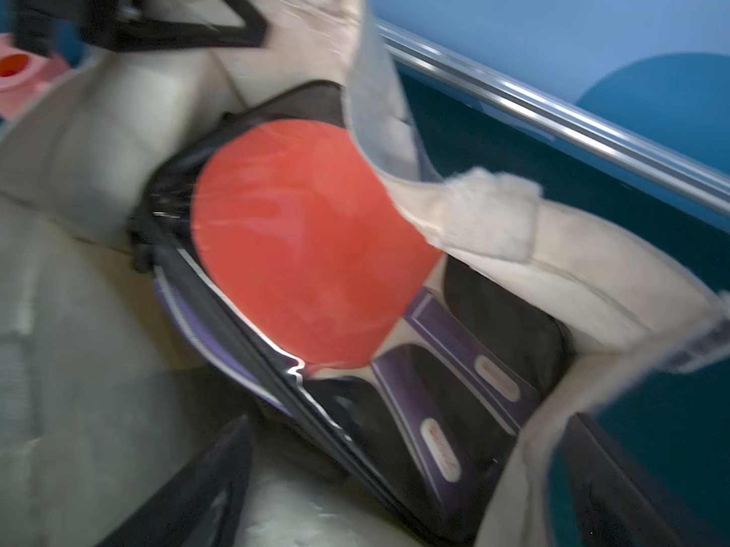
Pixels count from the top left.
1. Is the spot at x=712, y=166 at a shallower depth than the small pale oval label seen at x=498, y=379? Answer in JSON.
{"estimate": false}
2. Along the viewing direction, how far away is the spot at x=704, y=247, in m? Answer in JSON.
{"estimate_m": 0.423}
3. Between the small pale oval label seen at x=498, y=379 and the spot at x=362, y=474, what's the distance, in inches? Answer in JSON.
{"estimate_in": 3.8}
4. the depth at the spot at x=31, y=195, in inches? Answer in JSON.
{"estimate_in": 7.4}
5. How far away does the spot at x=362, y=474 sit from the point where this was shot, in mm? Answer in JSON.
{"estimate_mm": 186}
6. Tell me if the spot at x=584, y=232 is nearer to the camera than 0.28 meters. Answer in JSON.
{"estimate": true}
